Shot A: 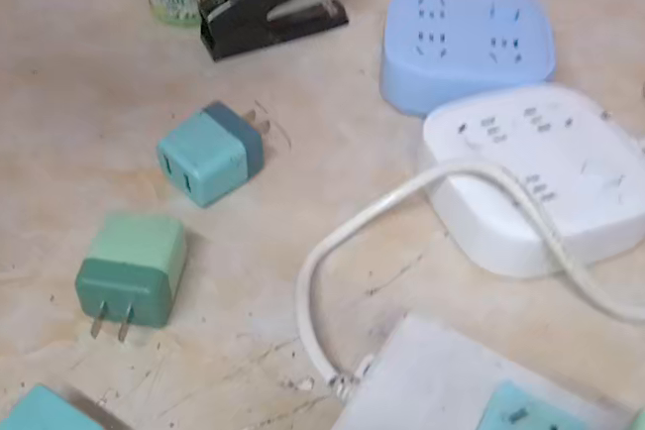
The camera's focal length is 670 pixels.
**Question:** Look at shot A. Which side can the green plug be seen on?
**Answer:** left

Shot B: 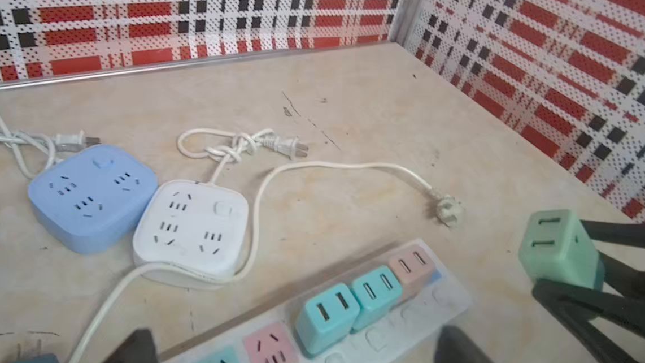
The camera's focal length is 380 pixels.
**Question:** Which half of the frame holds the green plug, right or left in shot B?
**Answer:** right

